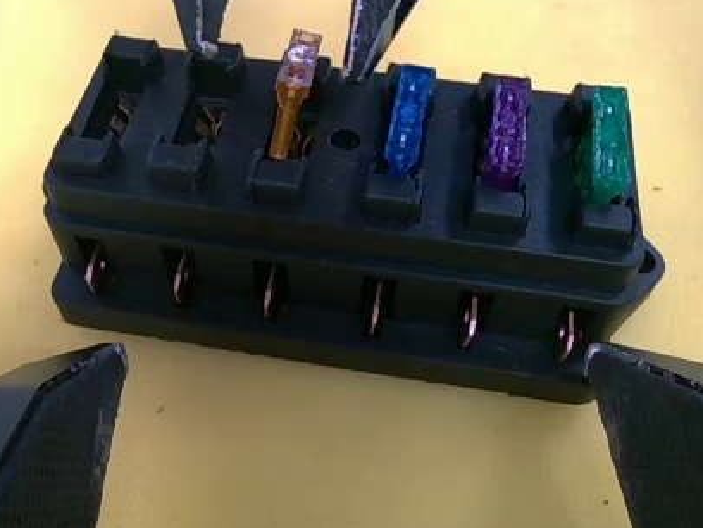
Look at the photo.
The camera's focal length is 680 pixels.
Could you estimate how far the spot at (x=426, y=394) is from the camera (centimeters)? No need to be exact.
Depth: 12 cm.
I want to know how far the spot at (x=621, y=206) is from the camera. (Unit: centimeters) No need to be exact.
Somewhere near 11 cm.
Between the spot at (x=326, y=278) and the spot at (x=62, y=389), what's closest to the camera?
Closer: the spot at (x=62, y=389)
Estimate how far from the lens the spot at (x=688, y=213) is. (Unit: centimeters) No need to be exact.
Roughly 15 cm.
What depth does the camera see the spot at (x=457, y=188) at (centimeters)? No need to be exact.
Somewhere near 11 cm.
